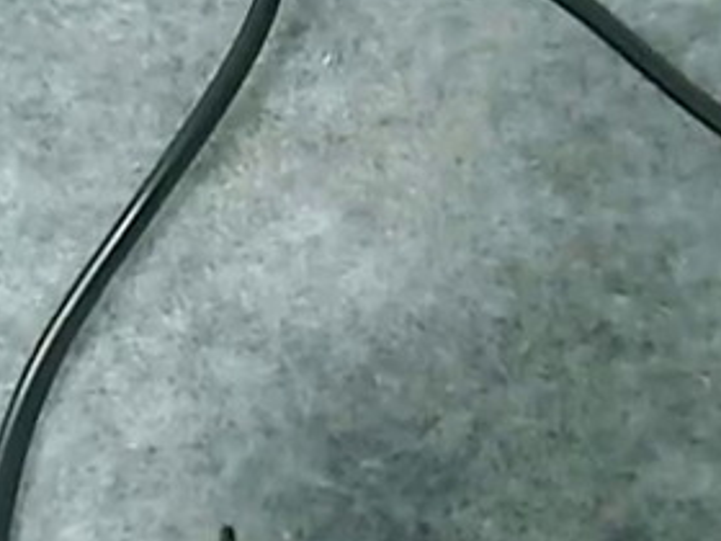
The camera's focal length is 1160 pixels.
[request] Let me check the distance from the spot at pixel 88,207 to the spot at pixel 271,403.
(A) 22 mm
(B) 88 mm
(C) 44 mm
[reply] C
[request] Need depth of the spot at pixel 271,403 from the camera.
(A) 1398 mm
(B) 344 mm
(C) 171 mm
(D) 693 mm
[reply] C
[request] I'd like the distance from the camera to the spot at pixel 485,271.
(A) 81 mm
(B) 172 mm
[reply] B
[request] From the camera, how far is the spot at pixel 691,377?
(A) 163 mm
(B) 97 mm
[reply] A
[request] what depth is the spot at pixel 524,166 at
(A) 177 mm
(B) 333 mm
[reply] A
